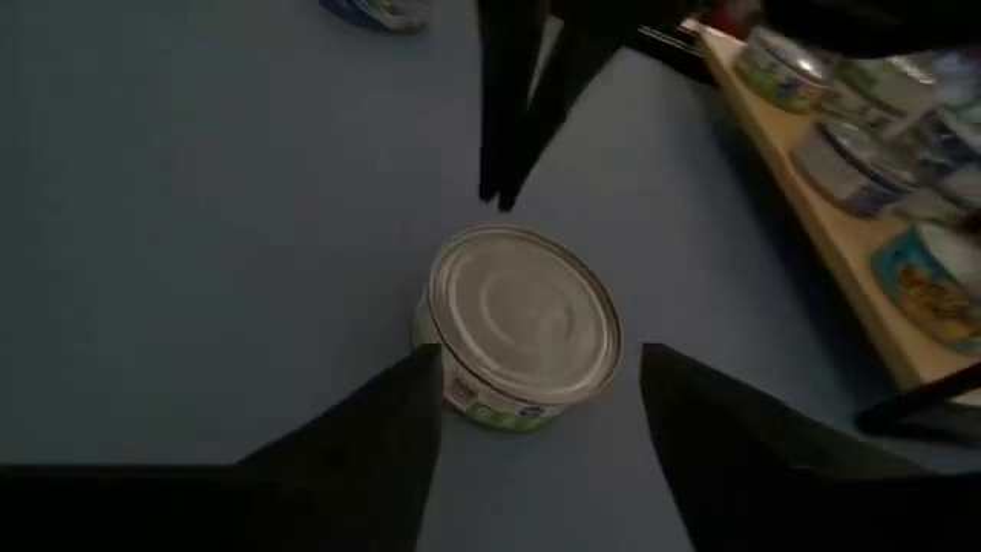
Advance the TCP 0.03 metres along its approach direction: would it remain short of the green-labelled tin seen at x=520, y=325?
Yep.
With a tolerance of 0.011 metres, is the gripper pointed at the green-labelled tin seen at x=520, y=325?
Nope.
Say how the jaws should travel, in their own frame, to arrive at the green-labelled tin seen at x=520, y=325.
Left by 0.002 metres, down by 0.023 metres, forward by 0.066 metres.
